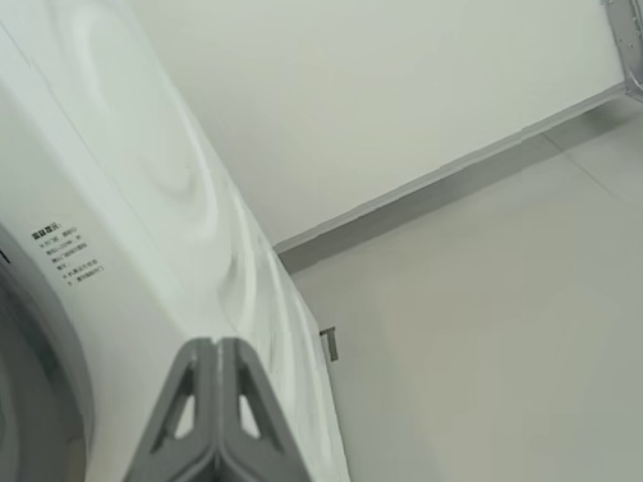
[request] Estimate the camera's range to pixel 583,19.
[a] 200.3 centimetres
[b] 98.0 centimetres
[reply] [b] 98.0 centimetres
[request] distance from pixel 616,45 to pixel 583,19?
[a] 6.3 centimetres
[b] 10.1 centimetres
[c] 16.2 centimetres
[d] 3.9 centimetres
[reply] [a] 6.3 centimetres
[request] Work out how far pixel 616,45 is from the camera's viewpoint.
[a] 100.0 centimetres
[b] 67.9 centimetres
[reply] [a] 100.0 centimetres
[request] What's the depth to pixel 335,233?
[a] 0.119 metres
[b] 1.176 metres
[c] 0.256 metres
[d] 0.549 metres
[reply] [b] 1.176 metres
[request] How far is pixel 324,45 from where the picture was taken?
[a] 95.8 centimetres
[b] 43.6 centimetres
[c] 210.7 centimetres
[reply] [a] 95.8 centimetres
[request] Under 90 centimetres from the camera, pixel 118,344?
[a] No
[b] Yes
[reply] [b] Yes
